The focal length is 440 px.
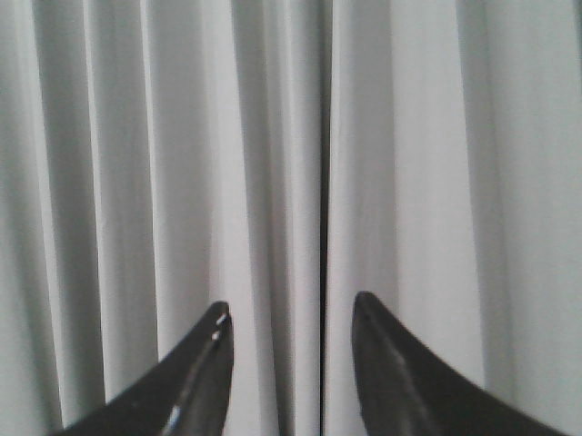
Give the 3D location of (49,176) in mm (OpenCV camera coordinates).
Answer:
(-374, -49, 686)

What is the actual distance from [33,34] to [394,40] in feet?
1.724

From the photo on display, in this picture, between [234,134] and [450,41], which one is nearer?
[450,41]

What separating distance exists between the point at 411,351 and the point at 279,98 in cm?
59.0

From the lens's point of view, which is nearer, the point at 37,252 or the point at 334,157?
the point at 334,157

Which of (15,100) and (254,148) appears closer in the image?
(254,148)

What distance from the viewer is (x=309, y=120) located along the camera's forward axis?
0.624 meters

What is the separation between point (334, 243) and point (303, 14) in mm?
311

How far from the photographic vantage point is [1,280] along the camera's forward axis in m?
0.723

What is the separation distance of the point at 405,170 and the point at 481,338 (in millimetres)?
258

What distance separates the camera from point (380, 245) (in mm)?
664

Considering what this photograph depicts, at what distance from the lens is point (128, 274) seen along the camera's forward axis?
717 mm

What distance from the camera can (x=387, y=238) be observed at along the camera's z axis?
0.670m

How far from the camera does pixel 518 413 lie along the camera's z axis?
66 millimetres

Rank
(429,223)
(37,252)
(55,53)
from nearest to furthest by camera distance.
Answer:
(429,223) → (55,53) → (37,252)

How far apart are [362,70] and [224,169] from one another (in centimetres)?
25.0

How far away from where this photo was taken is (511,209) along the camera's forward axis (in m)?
0.647

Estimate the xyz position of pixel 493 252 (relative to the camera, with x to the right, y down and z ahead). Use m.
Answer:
(0.283, 0.063, 0.637)

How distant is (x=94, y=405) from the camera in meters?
0.743

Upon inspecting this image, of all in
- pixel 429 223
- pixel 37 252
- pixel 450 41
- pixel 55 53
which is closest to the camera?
pixel 450 41

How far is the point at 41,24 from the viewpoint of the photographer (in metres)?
0.674

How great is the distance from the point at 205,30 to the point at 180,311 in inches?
16.89

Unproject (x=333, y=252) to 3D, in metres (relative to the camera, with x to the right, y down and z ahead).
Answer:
(0.057, 0.065, 0.648)
